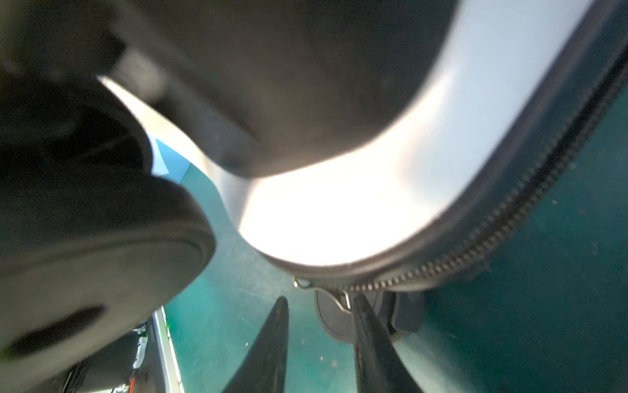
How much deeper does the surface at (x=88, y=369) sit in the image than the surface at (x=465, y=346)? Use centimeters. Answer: 15.2 centimeters
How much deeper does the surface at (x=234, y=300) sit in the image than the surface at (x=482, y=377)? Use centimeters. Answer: 14.4 centimeters
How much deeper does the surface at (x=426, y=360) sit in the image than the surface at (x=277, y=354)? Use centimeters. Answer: 6.6 centimeters
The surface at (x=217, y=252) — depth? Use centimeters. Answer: 32.7 centimeters
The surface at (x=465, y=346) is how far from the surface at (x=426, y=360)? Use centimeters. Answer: 2.5 centimeters
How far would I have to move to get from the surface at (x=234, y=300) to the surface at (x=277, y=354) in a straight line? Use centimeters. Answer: 22.5 centimeters
